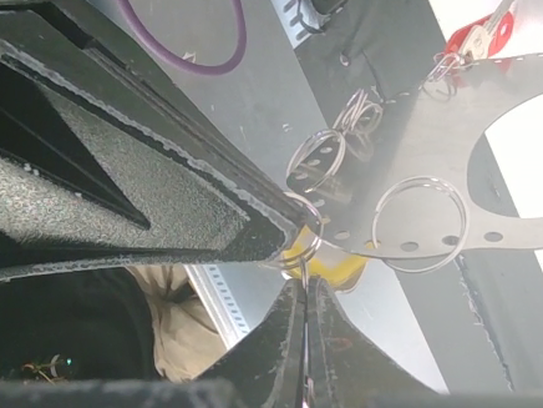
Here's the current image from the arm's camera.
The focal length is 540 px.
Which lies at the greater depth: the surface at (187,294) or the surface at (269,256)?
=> surface at (187,294)
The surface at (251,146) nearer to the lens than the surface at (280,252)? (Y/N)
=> N
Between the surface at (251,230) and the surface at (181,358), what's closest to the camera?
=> surface at (251,230)
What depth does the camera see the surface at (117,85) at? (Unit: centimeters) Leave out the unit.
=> 12.3
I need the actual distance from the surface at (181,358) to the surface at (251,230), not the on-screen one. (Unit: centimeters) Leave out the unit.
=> 84.8
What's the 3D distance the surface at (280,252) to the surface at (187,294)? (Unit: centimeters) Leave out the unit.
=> 87.8
